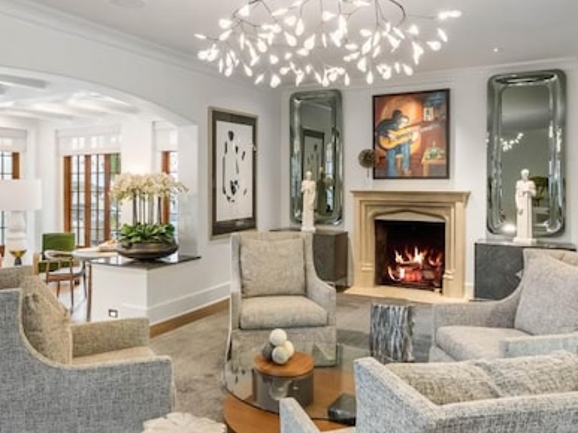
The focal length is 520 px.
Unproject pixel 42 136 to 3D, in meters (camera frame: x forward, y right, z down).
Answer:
(8.62, -4.27, -1.38)

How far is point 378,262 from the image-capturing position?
696 cm

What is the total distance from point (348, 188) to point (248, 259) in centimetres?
298

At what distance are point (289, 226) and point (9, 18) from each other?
4.56 m

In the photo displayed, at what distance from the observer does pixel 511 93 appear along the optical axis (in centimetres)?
598

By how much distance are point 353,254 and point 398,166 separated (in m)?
1.29

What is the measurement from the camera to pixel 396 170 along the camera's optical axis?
21.9ft

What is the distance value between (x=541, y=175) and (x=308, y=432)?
5.15 meters

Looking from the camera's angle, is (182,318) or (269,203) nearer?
(182,318)

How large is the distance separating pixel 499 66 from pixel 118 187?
4461 mm

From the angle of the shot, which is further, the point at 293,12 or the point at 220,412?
the point at 293,12

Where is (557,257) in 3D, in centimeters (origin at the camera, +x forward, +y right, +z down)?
(359, 177, 26)

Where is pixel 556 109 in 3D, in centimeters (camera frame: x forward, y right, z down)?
(580, 290, -118)

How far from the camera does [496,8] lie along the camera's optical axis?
394 cm

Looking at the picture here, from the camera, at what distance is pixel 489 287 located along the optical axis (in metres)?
5.81

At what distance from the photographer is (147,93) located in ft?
15.9

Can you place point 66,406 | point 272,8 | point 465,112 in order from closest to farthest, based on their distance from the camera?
point 66,406 < point 272,8 < point 465,112

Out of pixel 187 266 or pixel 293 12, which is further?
pixel 187 266

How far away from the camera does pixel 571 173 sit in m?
5.87

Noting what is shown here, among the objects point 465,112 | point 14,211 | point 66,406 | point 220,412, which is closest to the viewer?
point 66,406

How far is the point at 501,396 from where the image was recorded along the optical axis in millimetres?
1401

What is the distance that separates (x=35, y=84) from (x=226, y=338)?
3325mm

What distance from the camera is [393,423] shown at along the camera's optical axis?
1229mm
